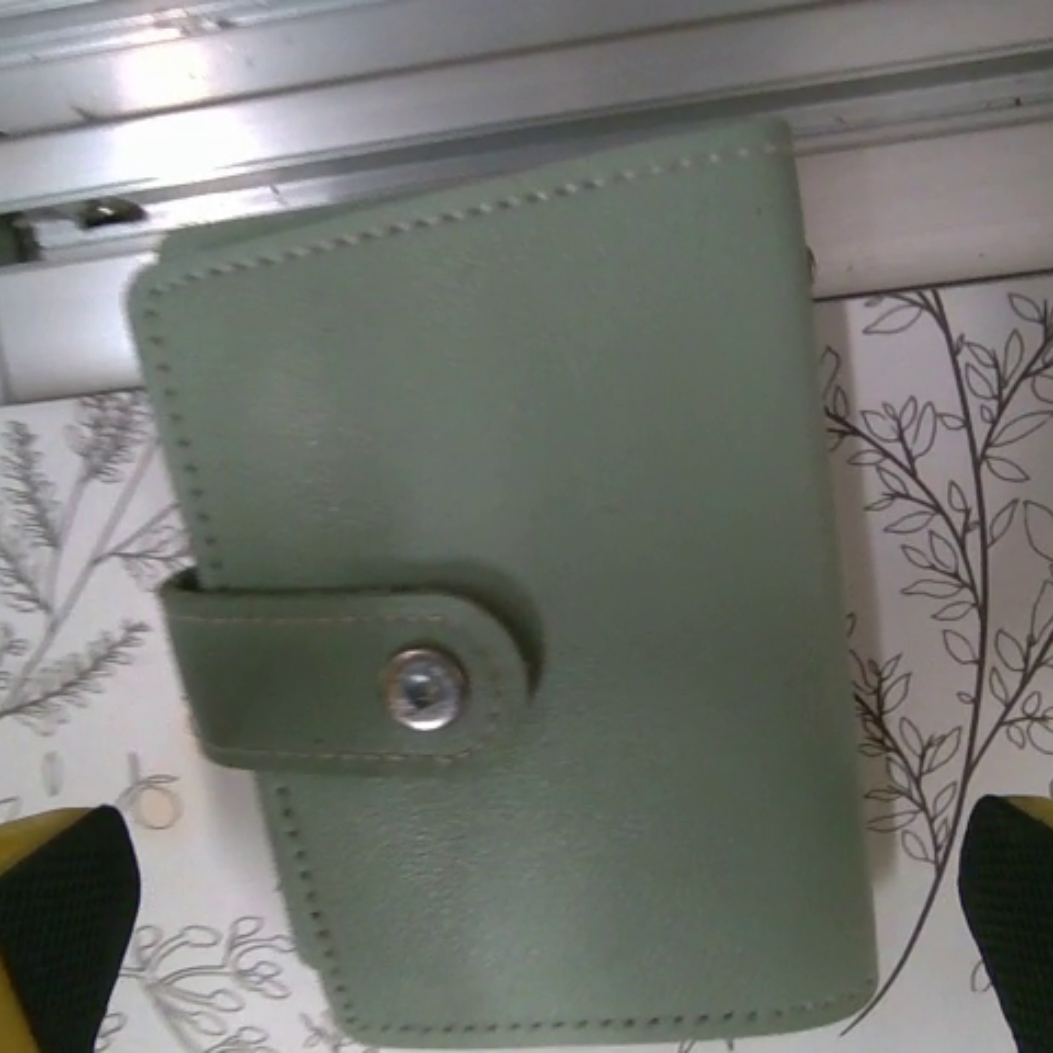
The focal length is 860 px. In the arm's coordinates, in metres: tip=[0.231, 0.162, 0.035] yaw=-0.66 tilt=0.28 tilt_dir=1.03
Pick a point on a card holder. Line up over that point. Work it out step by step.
Card holder: pixel (503, 593)
Spot straight below the gripper: (547, 806)
Gap right in the image ≈ -0.005 m
Gap up in the image ≈ 0.026 m
Image right, in the arm's axes = (cos(yaw), sin(yaw)) = (cos(-0.66), sin(-0.66)) = (0.790, -0.613)
Image up, in the arm's axes = (-sin(yaw), cos(yaw)) = (0.613, 0.790)
Move = gap right * image right + gap up * image up = -0.005 * (0.790, -0.613) + 0.026 * (0.613, 0.790) = (0.012, 0.024) m
New position = tip + move = (0.231, 0.162) + (0.012, 0.024) = (0.243, 0.186) m
Distance to move = sqrt(0.012^2 + 0.024^2) = 0.027 m
Lined up already (within 0.02 m)? 0.027 >= 0.02, so no
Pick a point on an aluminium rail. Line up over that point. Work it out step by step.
Aluminium rail: pixel (1005, 211)
Spot straight below the gripper: (547, 806)
Gap right in the image ≈ 0.056 m
Gap up in the image ≈ 0.069 m
Image right, in the arm's axes = (cos(yaw), sin(yaw)) = (cos(-0.66), sin(-0.66)) = (0.790, -0.613)
Image up, in the arm's axes = (-sin(yaw), cos(yaw)) = (0.613, 0.790)
Move = gap right * image right + gap up * image up = 0.056 * (0.790, -0.613) + 0.069 * (0.613, 0.790) = (0.087, 0.020) m
New position = tip + move = (0.231, 0.162) + (0.087, 0.020) = (0.318, 0.182) m
Distance to move = sqrt(0.087^2 + 0.020^2) = 0.089 m
Lined up already (within 0.02 m)? 0.089 >= 0.02, so no
